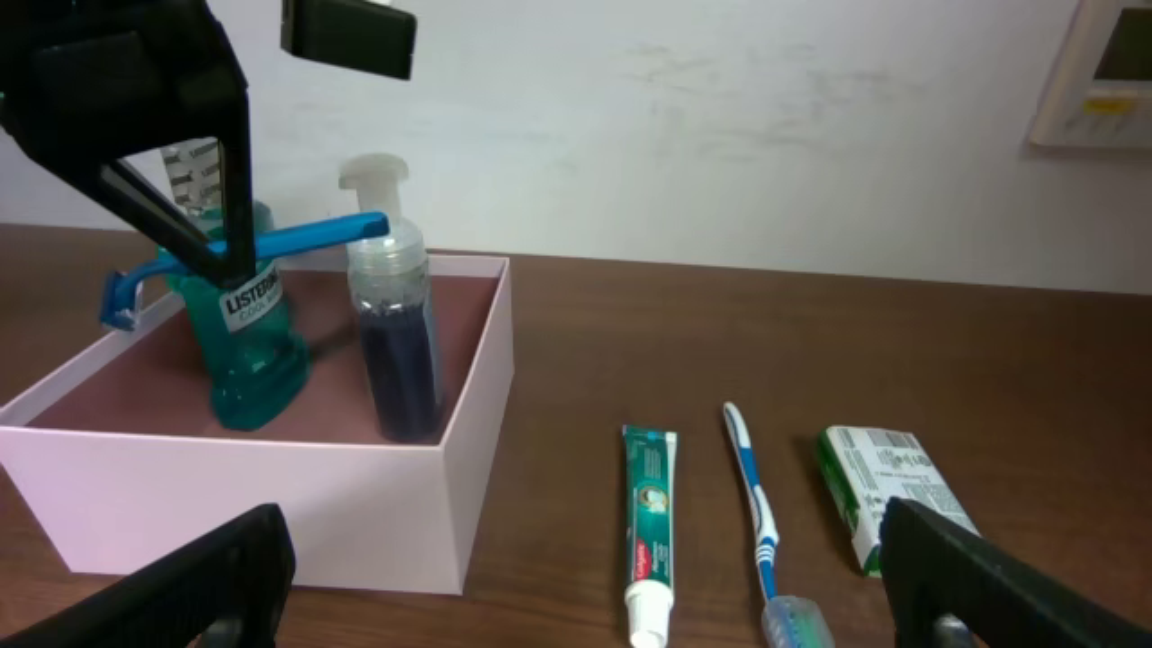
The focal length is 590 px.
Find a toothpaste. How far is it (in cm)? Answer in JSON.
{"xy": [650, 443], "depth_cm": 35.6}
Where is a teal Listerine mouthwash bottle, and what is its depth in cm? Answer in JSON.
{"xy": [249, 341], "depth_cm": 35.1}
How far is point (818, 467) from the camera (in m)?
0.358
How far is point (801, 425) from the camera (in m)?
0.393
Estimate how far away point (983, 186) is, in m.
0.550
